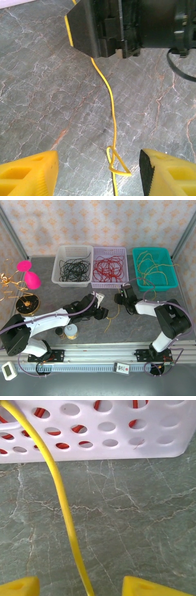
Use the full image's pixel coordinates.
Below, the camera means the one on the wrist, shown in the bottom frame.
Gripper needs to face the lilac basket at (130, 438). What's the shift across and up/down?
Answer:
26 mm right / 61 mm up
how far do the fingers have to go forward to get to the lilac basket at (130, 438)
Answer:
approximately 43 mm
